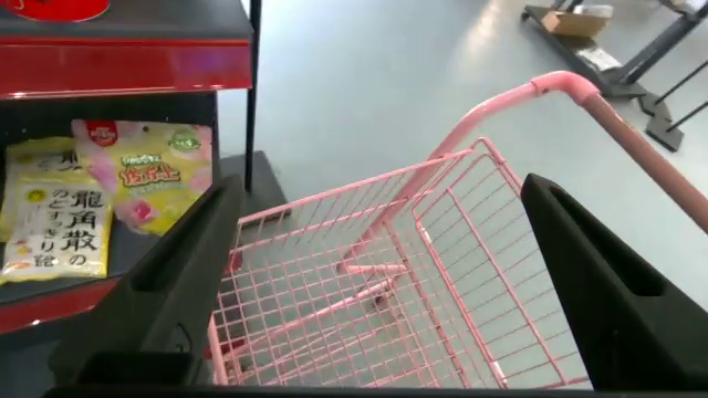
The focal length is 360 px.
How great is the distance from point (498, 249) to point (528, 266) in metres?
0.133

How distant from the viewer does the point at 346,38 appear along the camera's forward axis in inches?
78.49

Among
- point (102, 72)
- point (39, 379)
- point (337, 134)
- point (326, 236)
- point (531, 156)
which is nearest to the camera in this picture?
point (102, 72)

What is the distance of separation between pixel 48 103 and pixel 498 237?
4.728 ft

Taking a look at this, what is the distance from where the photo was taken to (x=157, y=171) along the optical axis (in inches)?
20.93

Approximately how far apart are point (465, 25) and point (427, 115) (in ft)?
3.083

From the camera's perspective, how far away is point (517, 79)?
2248mm

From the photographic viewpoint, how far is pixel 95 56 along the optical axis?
27.0cm

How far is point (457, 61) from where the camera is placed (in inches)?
85.55

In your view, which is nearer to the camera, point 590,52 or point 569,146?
point 569,146

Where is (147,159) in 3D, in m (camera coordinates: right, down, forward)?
(-0.291, -0.053, 0.516)

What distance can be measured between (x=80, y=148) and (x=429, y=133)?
1537 mm

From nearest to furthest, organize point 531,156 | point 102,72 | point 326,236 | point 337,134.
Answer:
point 102,72
point 326,236
point 337,134
point 531,156

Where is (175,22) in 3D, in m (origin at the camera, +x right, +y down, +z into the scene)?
(-0.143, -0.142, 0.294)

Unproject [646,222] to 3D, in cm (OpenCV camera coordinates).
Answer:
(156.6, 13.7, 192.5)

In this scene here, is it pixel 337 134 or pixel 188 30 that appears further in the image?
pixel 337 134

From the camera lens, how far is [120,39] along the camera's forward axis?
273mm

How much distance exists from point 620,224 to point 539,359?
1.030m

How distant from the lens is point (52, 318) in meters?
0.546

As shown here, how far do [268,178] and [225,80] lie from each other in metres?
1.017

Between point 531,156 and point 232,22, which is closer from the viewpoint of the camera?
point 232,22

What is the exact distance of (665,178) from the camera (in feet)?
1.615

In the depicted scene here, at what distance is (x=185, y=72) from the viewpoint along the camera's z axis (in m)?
0.303
